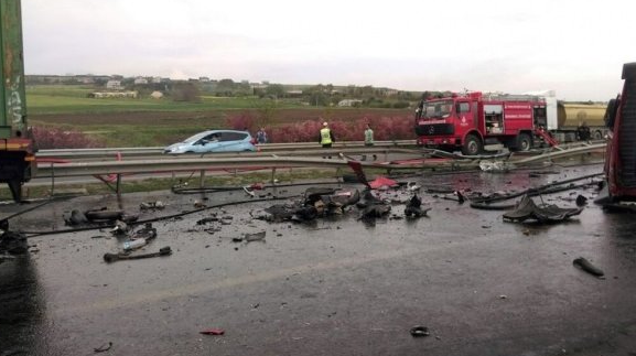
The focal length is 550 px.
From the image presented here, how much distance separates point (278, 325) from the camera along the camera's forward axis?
4124 mm

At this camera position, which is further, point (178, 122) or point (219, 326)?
point (178, 122)

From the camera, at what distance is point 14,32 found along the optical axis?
733cm

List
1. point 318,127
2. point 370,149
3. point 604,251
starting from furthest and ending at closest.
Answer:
point 318,127, point 370,149, point 604,251

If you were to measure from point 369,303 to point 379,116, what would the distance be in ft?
127

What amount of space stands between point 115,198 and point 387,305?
8158 millimetres

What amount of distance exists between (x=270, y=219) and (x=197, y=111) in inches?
1984

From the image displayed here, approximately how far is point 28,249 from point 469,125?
72.5ft

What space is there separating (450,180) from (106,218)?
8840mm

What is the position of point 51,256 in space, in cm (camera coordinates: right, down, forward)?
(-309, 91, 645)

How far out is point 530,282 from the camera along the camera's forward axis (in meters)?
5.14

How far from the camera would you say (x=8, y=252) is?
6.61 meters

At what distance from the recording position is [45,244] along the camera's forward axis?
23.3ft

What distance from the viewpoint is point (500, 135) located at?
2751 cm

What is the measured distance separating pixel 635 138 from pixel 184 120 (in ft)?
147

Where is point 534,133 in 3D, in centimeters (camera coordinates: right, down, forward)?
(1150, -235, 2938)

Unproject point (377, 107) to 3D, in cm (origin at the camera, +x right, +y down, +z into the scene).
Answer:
(609, -722, 5656)

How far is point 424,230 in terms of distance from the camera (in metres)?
7.69

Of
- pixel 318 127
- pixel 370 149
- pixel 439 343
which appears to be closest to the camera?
pixel 439 343

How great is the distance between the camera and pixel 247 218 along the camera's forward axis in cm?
879

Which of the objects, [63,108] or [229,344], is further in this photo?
[63,108]

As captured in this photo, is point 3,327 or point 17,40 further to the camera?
point 17,40

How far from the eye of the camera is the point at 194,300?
4739mm
